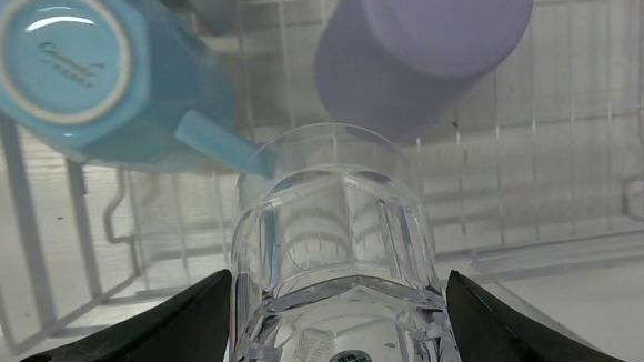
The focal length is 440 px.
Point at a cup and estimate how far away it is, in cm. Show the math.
Pixel: (342, 343)
Edge pixels: (233, 303), (433, 259)
Size in the image = √((433 - 233)² + (303 - 259)²) = 205 px
Physical size ≈ 5.9 cm
Depth = focal length × physical size / size in the image = 440 × 5.9 / 205 = 12.7 cm
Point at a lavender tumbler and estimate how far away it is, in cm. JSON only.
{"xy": [414, 33], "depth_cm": 14.9}
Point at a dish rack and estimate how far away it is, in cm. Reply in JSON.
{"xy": [562, 169], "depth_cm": 33.8}
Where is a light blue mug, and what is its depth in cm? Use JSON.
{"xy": [98, 69], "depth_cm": 15.6}
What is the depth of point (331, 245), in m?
0.122
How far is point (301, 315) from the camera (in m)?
0.111
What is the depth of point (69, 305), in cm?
31.8
